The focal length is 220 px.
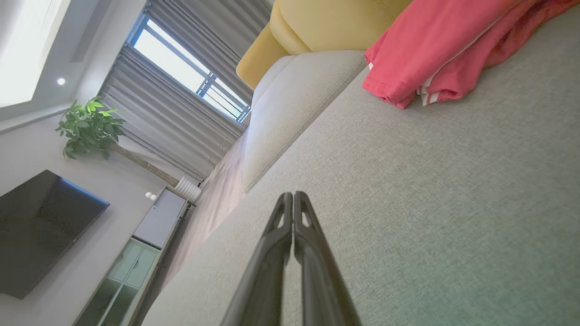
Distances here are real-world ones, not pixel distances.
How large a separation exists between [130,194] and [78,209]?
678 mm

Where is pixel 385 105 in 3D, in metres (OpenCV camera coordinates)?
(0.112, -0.089, 0.263)

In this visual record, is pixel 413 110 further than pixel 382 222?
Yes

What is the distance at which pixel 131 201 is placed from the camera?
282.9 centimetres

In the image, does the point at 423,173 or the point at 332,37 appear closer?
the point at 423,173

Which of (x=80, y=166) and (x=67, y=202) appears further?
(x=80, y=166)

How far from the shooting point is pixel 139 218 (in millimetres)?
2746

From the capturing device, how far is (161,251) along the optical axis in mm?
2303

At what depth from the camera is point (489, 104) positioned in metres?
0.164

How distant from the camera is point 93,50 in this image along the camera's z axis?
294.6 centimetres

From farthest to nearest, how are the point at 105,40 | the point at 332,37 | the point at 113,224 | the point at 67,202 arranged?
the point at 105,40 > the point at 113,224 > the point at 67,202 > the point at 332,37

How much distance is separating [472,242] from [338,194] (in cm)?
12.0

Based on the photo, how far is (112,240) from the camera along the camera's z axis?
2.340 m

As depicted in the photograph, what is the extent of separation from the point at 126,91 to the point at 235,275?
4141mm

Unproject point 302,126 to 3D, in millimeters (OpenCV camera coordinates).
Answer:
(32, -147, 597)

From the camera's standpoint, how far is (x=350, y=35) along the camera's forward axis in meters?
0.657

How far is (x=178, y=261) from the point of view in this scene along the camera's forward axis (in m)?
2.149

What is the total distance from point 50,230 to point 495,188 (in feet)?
9.710

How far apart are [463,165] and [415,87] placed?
0.085 meters

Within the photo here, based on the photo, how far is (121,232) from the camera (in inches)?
97.12

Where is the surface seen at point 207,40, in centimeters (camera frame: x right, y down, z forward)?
(-116.4, -198.9, 310.5)

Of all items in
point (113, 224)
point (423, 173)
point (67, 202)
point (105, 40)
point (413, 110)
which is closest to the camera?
point (423, 173)

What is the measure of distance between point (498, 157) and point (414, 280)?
9.7cm
